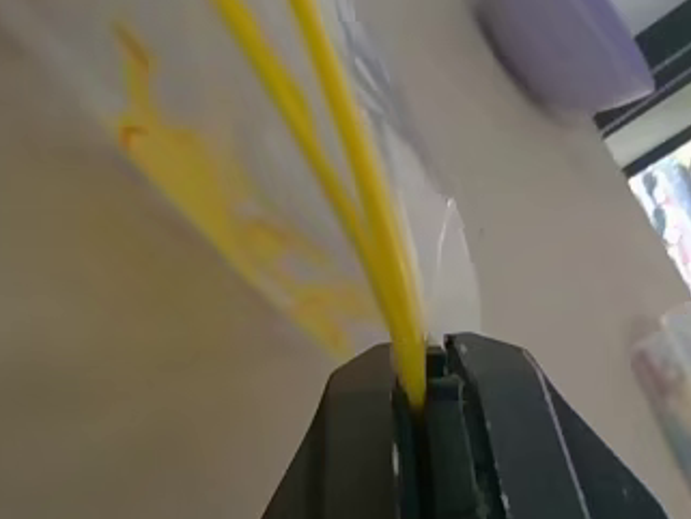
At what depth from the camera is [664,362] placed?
0.38 metres

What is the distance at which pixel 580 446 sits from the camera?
7.0 centimetres

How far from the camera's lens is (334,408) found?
0.08 meters

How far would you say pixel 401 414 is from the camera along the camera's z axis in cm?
7.7

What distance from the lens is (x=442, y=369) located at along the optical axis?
0.08 metres
